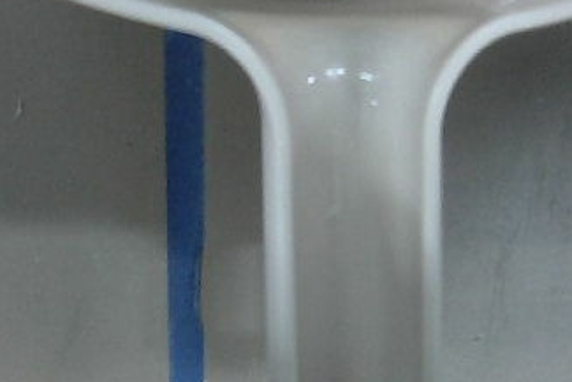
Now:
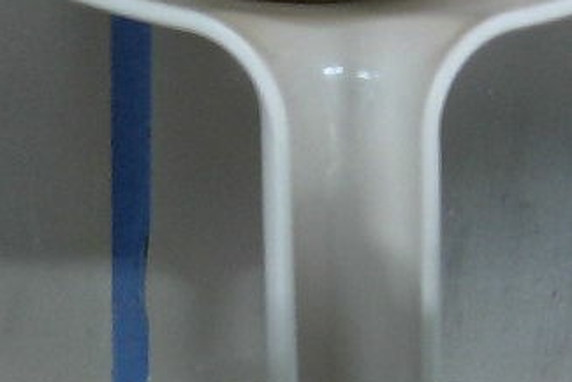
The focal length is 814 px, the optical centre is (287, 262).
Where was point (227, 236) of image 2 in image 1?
hidden
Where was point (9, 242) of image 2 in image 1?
[69, 255]
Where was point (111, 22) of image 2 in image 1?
[163, 41]
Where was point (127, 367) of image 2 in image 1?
[183, 371]
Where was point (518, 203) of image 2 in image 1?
[565, 208]
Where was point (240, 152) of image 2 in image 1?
hidden
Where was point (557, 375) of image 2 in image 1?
out of view
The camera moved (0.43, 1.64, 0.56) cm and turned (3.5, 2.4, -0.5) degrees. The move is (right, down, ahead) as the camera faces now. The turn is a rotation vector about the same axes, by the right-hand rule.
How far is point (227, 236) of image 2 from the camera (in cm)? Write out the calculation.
Match in image 1: hidden, so can't triangulate
Depth by eye ≈ 22.3 cm
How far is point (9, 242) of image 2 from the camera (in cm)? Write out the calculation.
Match in image 1: (69, 255)
Lens distortion: small
Without the rotation = (69, 255) rotated by (-3.5, -2.4, 0.5) degrees = (32, 303)
Parallax in y = 303 - 242 = 61 px
Pixels from centre = 303 - 262 = 41 px
Depth = (focal length * move down - pixels from centre * move ahead) / parallax = (814 * 1.64 - 41 * 0.56) / 61 = (1334.96 - 22.96) / 61 = 1312 / 61 = 21.5 cm
